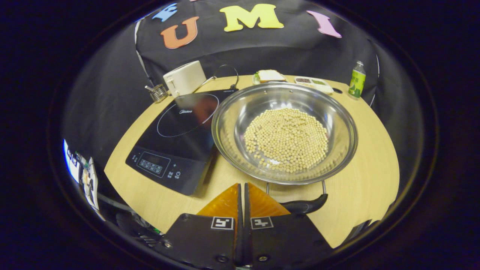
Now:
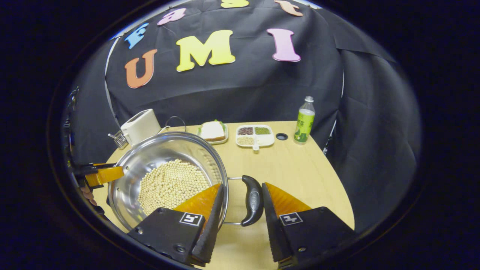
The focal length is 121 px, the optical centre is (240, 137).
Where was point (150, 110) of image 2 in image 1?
[197, 61]
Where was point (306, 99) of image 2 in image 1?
[358, 62]
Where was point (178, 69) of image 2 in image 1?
[226, 29]
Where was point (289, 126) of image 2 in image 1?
[339, 85]
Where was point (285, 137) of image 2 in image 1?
[339, 91]
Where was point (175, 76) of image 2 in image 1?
[221, 36]
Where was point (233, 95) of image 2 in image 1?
[284, 53]
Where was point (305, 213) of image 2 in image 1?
on the gripper
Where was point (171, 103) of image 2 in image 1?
[218, 58]
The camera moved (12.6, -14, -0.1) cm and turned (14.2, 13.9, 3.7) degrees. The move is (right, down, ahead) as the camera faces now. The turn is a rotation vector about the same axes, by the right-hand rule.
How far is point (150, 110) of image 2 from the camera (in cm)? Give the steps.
In image 1: (197, 61)
Lens distortion: too large to triangulate
Depth ≈ 52.8 cm
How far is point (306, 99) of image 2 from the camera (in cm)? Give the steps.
In image 1: (358, 62)
Lens distortion: too large to triangulate
Depth ≈ 35.4 cm
